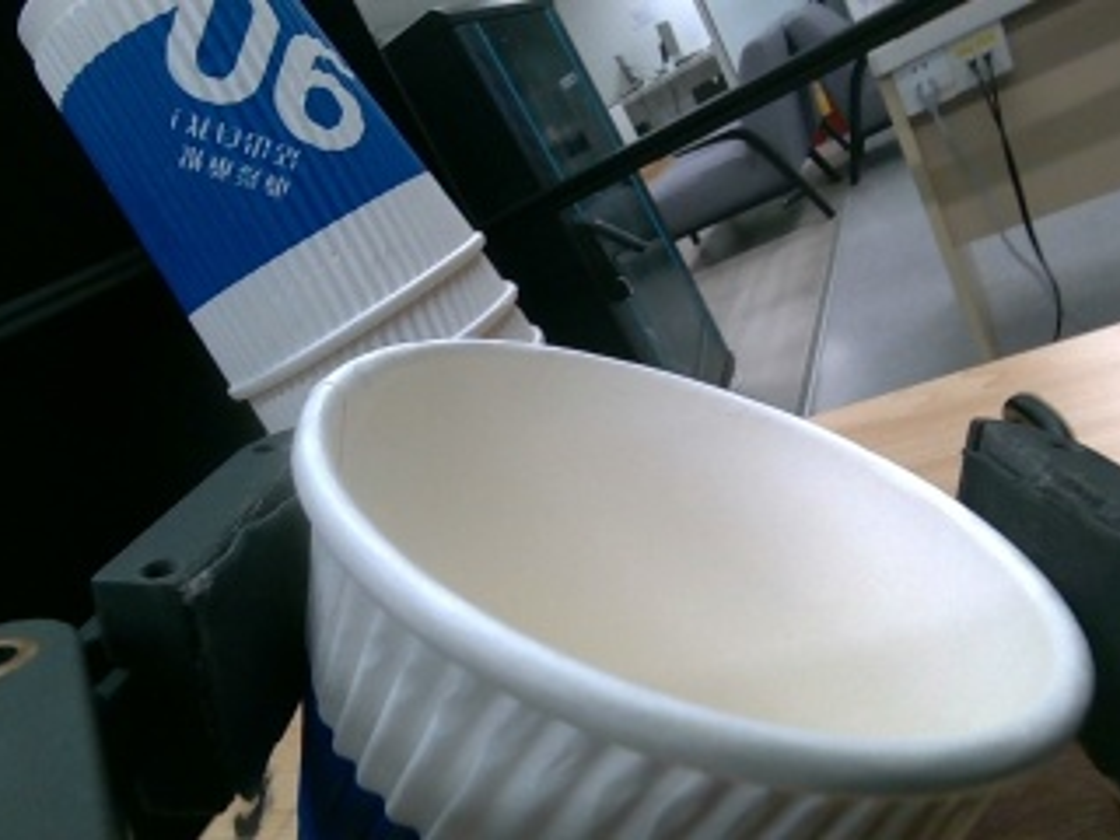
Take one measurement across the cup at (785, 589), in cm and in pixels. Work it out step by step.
Actual span ≈ 6.9 cm
Endpoints: (309, 589), (1051, 589)
Span in the image = 1051 - 309 = 742 px
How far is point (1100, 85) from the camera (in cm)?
122.9
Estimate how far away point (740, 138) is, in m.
3.239
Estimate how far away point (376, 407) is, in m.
0.081
